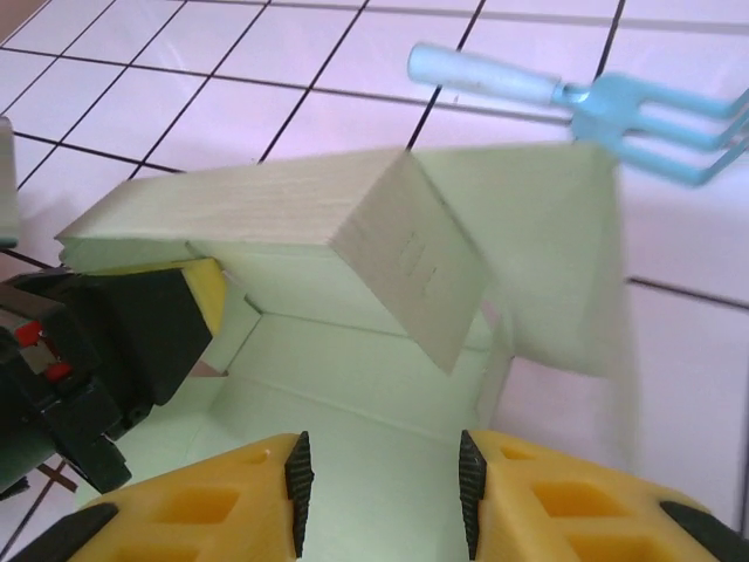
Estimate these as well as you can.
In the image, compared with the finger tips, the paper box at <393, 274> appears higher.
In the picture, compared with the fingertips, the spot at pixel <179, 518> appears lower.
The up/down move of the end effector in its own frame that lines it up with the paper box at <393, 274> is 0.027m up.
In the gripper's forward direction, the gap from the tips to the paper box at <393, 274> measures 0.029m.
